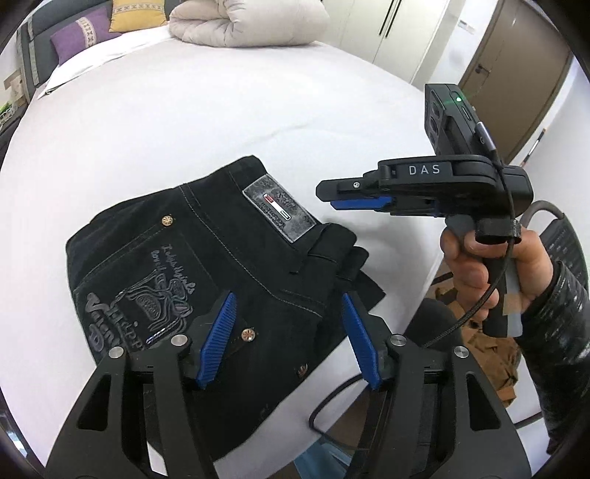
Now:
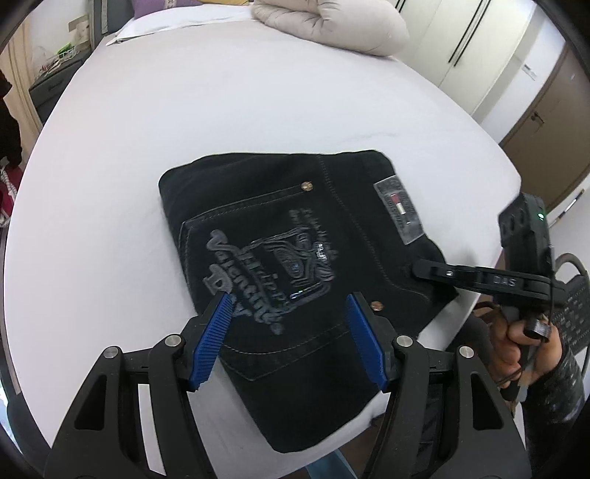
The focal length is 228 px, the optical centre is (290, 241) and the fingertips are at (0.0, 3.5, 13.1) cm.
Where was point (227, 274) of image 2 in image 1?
[100, 331]
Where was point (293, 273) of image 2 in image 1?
[152, 316]
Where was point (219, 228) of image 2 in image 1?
[92, 290]
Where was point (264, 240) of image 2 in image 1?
[127, 290]
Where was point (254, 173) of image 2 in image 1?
[123, 223]
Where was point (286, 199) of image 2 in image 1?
[148, 242]
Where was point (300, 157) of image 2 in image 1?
[165, 192]
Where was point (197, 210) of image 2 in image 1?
[81, 276]
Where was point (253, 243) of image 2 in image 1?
[119, 296]
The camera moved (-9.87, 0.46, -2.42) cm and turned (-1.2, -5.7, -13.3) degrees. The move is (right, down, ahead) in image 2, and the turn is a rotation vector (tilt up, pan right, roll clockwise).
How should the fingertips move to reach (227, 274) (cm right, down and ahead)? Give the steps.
In image 1: (100, 331)
Lens distortion: too large to triangulate
Depth by eye ≈ 15.6 cm
Right of the camera = (x - centre x) · depth / focal length = (227 - 290) · 15.6 / 228 = -4.3 cm
Down from the camera = (y - centre y) · depth / focal length = (274 - 241) · 15.6 / 228 = 2.3 cm
Offset = (right, down, depth) - fingertips = (-4.3, 2.3, 15.6) - (0.0, 3.5, 13.1) = (-4.3, -1.2, 2.5) cm
Between the fingers? no
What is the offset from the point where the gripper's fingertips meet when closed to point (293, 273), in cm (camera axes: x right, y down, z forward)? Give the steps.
In image 1: (152, 316)
Lens distortion: too large to triangulate
Depth by eye ≈ 16.9 cm
Right of the camera = (x - centre x) · depth / focal length = (293 - 290) · 16.9 / 228 = 0.2 cm
Down from the camera = (y - centre y) · depth / focal length = (273 - 241) · 16.9 / 228 = 2.4 cm
Offset = (right, down, depth) - fingertips = (0.2, 2.4, 16.9) - (0.0, 3.5, 13.1) = (0.2, -1.1, 3.8) cm
Between the fingers? no
